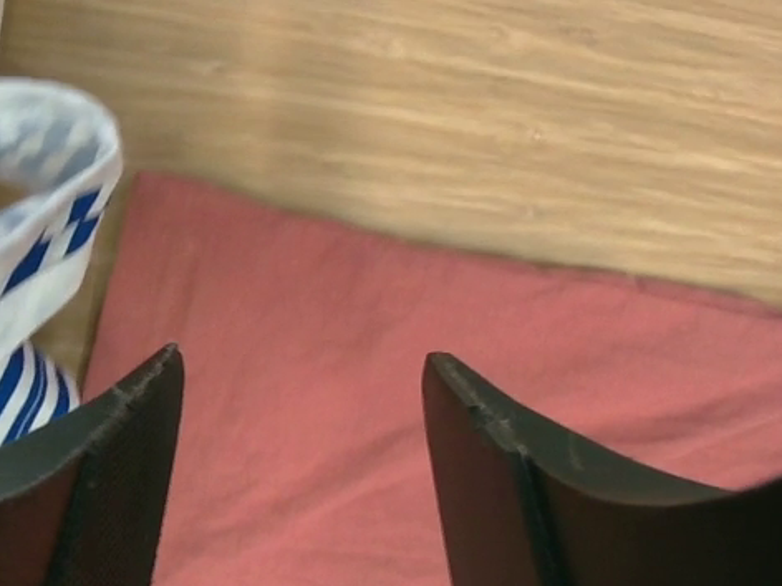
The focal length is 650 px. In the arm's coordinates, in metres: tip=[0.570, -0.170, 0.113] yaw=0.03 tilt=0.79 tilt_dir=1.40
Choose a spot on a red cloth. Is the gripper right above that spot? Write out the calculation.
Red cloth: pixel (300, 548)
Where the gripper would land: (262, 302)
Offset right in the image ≈ 0.014 m
Offset up in the image ≈ -0.099 m
Image right, in the arm's axes = (cos(yaw), sin(yaw)) = (cos(0.03), sin(0.03)) = (1.000, 0.030)
Image up, in the arm's axes = (-sin(yaw), cos(yaw)) = (-0.030, 1.000)
Move = offset right × image right + offset up × image up = 0.014 × (1.000, 0.030) + (-0.099) × (-0.030, 1.000) = (0.017, -0.099) m
New position = tip + move = (0.570, -0.170) + (0.017, -0.099) = (0.587, -0.269) m
Distance to move = √(0.017² + (-0.099)²) = 0.100 m
Lined up (within 0.02 m)? 0.100 ≥ 0.02, so no
